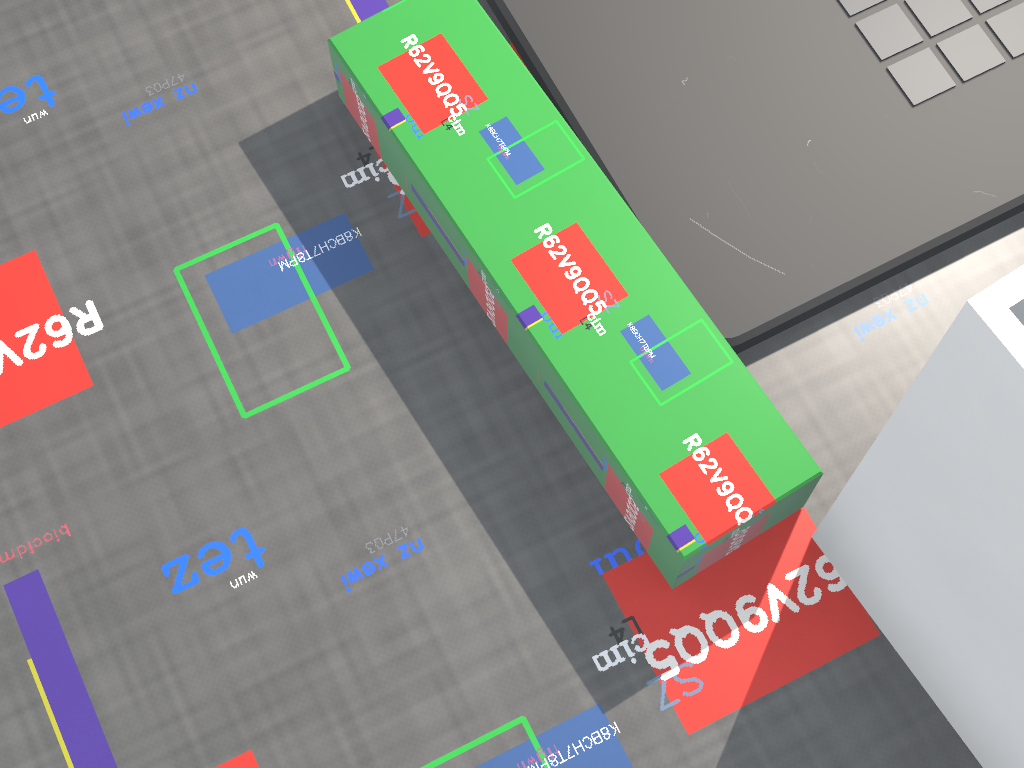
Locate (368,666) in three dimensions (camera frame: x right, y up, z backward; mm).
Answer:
(-41, -81, -437)

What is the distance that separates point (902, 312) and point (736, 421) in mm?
83

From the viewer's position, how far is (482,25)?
47.3cm

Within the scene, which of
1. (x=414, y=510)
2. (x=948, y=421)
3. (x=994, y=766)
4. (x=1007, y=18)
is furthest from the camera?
(x=1007, y=18)

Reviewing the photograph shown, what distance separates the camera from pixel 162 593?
0.445 metres

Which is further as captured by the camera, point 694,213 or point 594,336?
point 694,213

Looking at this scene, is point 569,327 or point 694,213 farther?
point 694,213

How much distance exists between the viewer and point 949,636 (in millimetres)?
394

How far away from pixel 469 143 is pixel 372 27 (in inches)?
2.01

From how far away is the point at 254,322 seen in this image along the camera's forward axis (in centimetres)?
47.5

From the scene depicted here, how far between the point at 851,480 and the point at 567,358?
0.087 m

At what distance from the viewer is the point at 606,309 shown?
1.438 ft

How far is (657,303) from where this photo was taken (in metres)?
0.439

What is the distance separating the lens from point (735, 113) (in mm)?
487

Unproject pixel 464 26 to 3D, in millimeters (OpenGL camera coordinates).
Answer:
(-15, 111, -473)

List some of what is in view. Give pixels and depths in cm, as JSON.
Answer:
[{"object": "box", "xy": [573, 284], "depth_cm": 44.1}]

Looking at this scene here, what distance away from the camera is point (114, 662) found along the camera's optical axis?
1.436ft

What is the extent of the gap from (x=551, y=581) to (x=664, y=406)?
62 millimetres
